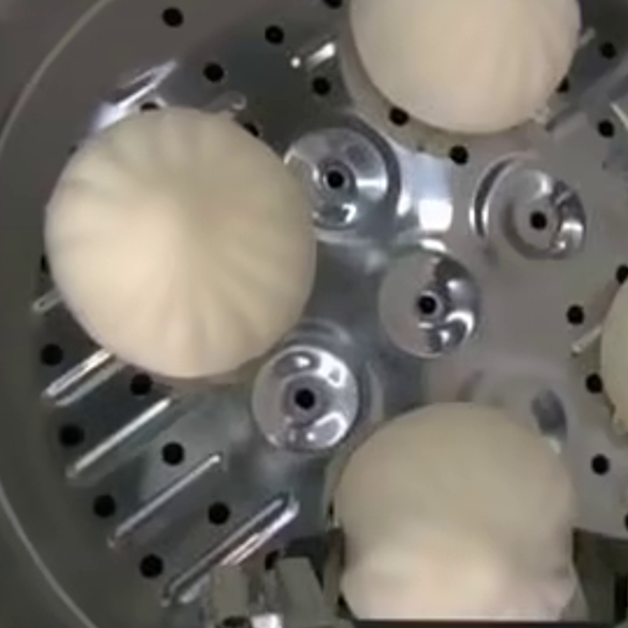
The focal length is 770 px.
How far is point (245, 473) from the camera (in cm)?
23.9
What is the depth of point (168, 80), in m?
0.247
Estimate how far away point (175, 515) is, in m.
0.232
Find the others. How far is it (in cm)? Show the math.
Location: (177, 240)
Edges: (74, 152), (285, 331)
Size in the image = √((285 − 74)² + (331 − 152)²) = 277 px
Real size ≈ 7.3 cm
Distance from the camera = focal length × real size ÷ size in the image = 770 × 7.3 ÷ 277 = 20.3 cm
